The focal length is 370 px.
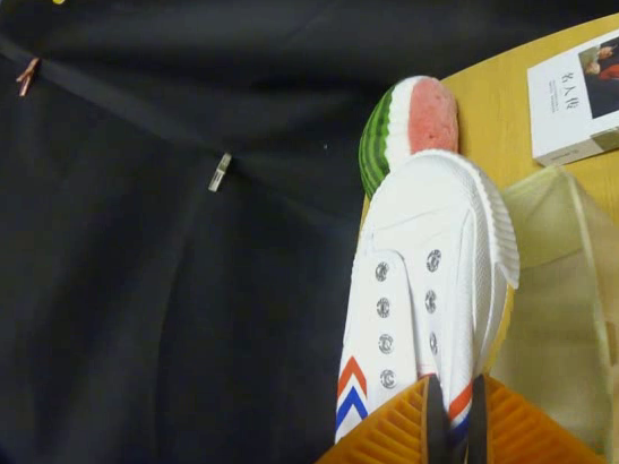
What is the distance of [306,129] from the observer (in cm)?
89.8

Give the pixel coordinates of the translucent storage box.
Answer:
[575, 312]

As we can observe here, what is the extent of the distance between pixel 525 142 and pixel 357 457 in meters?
0.490

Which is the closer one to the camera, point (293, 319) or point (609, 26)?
point (609, 26)

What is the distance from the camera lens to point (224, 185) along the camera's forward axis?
3.344 ft

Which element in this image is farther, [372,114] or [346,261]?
[346,261]

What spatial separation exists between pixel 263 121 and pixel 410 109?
19.85 inches

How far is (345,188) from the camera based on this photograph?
108.1cm

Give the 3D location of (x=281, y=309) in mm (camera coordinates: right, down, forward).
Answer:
(-88, 238, 1011)

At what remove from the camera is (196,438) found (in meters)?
0.782

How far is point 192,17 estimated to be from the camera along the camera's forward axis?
62.4cm

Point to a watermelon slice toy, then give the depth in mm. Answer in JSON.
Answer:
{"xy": [405, 125], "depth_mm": 468}

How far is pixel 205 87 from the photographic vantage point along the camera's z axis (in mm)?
813

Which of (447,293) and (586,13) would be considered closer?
(447,293)

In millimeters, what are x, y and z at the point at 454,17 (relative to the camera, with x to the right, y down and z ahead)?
(216, -454, 535)

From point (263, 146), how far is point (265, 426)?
841 mm

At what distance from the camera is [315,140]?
0.933 metres

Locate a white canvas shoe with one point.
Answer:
[428,256]

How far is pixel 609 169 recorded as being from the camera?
1.015ft

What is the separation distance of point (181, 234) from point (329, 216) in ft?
1.534
